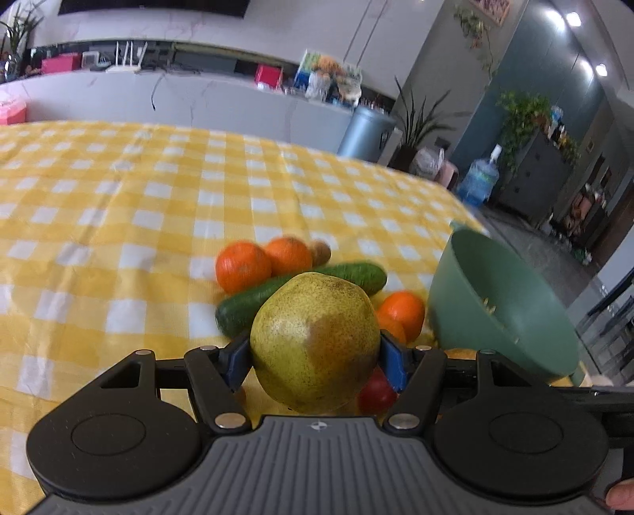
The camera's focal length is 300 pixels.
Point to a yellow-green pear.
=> <315, 342>
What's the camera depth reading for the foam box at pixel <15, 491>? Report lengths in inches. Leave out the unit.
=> No foam box in view.
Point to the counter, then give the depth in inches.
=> <119, 206>, 10.0 in
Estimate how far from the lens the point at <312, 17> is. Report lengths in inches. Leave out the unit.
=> 52.0
